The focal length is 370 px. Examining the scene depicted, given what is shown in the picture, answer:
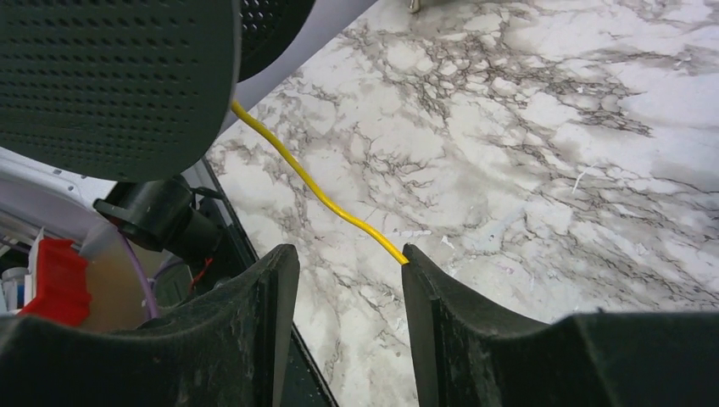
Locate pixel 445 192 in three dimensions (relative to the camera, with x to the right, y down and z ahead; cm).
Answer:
(9.1, -1.5, 39.9)

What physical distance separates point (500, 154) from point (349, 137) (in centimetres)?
21.1

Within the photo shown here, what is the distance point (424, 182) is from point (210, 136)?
33.3 cm

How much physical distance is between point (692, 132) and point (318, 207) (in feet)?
1.257

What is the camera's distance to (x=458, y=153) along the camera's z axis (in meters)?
0.420

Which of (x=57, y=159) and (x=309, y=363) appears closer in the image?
(x=57, y=159)

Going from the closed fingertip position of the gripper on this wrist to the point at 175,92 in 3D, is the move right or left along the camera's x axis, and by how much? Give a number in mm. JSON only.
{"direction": "left", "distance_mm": 43}

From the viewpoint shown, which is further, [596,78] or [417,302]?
[596,78]

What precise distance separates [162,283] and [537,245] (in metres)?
0.487

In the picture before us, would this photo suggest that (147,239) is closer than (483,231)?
No

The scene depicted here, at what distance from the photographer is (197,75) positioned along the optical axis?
89mm

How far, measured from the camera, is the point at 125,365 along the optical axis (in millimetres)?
47

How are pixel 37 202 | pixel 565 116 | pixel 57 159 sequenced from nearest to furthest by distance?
pixel 57 159 < pixel 565 116 < pixel 37 202

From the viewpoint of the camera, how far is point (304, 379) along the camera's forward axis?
1.162 feet

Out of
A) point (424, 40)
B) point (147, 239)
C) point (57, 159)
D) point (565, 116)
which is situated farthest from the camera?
point (424, 40)

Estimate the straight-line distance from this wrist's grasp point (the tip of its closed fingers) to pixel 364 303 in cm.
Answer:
23.4

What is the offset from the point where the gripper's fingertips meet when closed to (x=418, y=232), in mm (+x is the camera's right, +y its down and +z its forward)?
(65, 9, 237)

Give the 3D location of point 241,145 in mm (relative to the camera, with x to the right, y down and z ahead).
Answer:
(-208, -104, 635)

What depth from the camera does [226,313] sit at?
0.261 feet

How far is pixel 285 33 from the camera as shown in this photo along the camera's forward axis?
144 mm

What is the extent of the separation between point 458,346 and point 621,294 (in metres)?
0.289

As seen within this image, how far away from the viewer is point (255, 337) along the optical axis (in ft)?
0.297

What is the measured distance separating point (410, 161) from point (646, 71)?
0.845 feet

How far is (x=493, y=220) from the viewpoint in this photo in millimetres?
357

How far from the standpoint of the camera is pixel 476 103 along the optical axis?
44.9 centimetres

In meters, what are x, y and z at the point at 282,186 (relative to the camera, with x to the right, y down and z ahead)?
(-0.113, -0.028, 0.527)

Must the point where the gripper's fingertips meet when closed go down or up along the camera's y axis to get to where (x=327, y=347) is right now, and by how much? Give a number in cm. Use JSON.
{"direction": "down", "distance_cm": 12.0}
